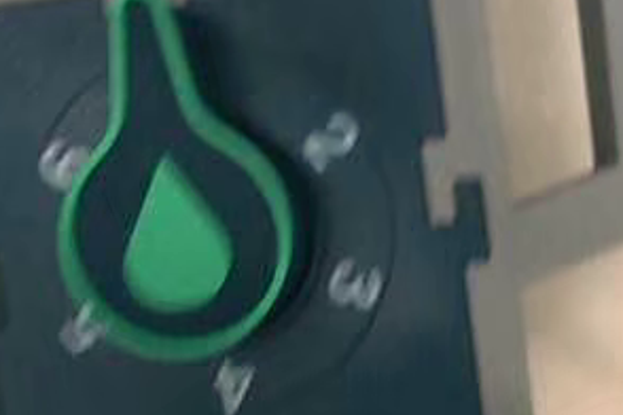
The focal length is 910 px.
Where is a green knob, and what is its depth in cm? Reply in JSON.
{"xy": [174, 227], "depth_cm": 16.1}
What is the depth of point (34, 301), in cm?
18.5
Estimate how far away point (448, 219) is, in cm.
17.9
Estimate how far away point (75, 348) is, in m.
0.185
